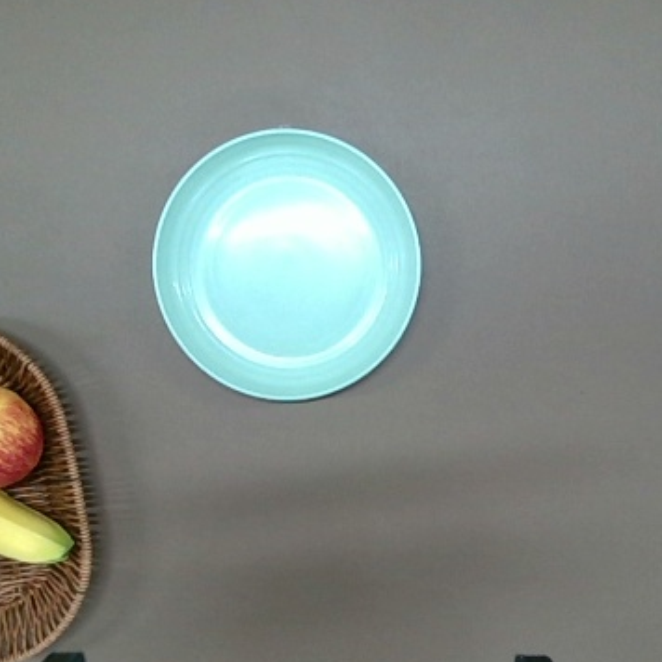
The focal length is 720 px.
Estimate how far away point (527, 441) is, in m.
0.569
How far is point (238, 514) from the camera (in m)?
0.576
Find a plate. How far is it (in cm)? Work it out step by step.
Pixel: (287, 251)
Edge pixels: (286, 129), (286, 400)
Span in pixels = 400 - 129 = 271 px
Real span ≈ 20.0 cm
Distance = focal length * real span / span in pixels = 720 * 20.0 / 271 = 53.1 cm
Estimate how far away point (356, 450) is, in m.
0.570
